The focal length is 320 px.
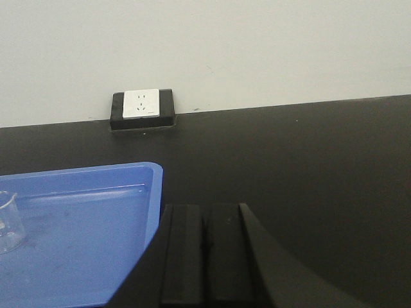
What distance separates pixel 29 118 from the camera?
2.684ft

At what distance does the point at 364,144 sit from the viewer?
0.584m

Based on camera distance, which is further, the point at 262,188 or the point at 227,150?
the point at 227,150

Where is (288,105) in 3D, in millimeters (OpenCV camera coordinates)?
(209, -99, 815)

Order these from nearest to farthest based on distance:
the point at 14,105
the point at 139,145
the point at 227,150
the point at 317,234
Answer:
the point at 317,234 → the point at 227,150 → the point at 139,145 → the point at 14,105

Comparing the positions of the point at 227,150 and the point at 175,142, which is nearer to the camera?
the point at 227,150

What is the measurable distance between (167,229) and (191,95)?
73.3 cm

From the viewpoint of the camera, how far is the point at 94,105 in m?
0.814

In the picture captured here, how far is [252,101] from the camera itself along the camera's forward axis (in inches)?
32.60

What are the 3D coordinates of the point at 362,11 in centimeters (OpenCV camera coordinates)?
(36.6, -31.2, 75.3)

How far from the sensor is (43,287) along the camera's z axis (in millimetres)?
333

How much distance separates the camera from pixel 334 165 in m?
0.523

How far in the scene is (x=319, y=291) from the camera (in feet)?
0.222

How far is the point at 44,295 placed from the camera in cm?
32.4

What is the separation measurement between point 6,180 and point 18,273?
18.6cm

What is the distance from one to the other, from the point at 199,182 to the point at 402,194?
284 millimetres

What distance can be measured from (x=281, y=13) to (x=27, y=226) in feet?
2.189

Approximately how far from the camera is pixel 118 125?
2.435 ft

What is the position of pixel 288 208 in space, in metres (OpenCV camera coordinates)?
(0.109, 0.085, 0.427)

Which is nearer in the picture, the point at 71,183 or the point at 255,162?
the point at 71,183

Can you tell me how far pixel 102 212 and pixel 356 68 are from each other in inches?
27.26

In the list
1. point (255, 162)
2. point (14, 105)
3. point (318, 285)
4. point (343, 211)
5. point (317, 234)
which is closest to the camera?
point (318, 285)

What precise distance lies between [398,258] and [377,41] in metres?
0.618
